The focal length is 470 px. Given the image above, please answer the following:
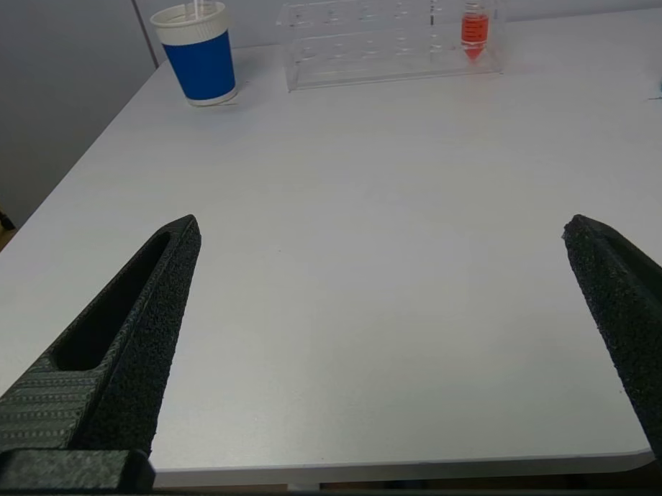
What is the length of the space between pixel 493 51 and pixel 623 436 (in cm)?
42.9

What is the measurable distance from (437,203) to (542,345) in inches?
5.34

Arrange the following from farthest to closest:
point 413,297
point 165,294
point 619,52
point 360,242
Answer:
point 619,52 > point 360,242 > point 413,297 > point 165,294

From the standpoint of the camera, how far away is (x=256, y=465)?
21.4 centimetres

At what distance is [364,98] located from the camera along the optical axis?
49.7 centimetres

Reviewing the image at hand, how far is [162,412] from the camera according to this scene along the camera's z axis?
0.239 meters

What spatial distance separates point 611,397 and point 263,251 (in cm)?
22.2

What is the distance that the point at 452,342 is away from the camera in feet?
0.818

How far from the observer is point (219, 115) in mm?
510

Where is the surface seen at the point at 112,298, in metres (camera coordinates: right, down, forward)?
(-0.042, 0.010, 0.090)

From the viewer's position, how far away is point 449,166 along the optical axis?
1.244 ft

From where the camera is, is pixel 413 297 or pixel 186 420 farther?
pixel 413 297

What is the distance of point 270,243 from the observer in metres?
0.333

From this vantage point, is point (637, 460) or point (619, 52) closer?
point (637, 460)

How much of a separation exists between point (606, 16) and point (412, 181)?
0.477 metres

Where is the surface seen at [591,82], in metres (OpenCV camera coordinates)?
(0.271, -0.172, 0.467)

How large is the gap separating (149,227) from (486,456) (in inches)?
11.32

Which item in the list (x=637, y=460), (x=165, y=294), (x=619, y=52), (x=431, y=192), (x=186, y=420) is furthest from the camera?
(x=619, y=52)

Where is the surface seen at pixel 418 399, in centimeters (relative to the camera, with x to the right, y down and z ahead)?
(4.3, 7.4, 22.8)

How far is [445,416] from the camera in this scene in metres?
0.219

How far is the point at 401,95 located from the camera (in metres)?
0.492

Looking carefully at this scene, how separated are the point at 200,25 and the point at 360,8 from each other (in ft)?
0.835

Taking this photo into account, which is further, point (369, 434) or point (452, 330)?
point (452, 330)
